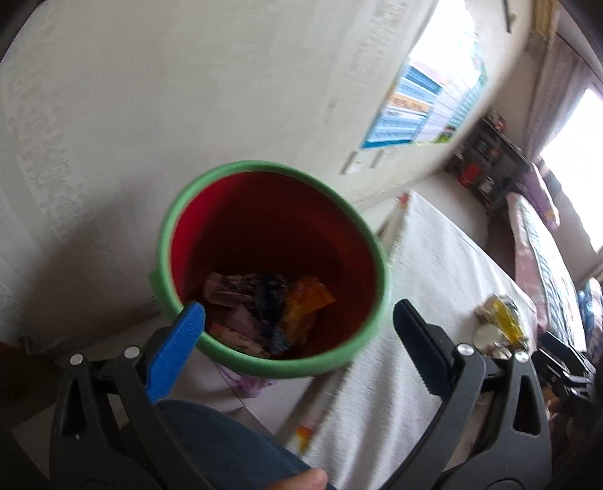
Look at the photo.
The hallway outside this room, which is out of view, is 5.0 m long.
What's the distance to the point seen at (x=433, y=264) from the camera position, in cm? The camera sees the point seen at (x=433, y=264) at a depth of 32.3 cm.
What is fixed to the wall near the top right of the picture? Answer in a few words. A printed poster or chart
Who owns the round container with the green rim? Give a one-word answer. Unknown
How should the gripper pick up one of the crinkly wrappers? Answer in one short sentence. Pinch it gently and lift it slowly, since it is light and flexible.
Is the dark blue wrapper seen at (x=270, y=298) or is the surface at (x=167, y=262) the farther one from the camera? Depth comparison of the dark blue wrapper seen at (x=270, y=298) and the surface at (x=167, y=262): the farther is the dark blue wrapper seen at (x=270, y=298).
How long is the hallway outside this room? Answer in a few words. 5.0 m
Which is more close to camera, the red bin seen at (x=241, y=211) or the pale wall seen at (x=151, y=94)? In the comparison between the red bin seen at (x=241, y=211) and the pale wall seen at (x=151, y=94), the closer to the camera is the pale wall.
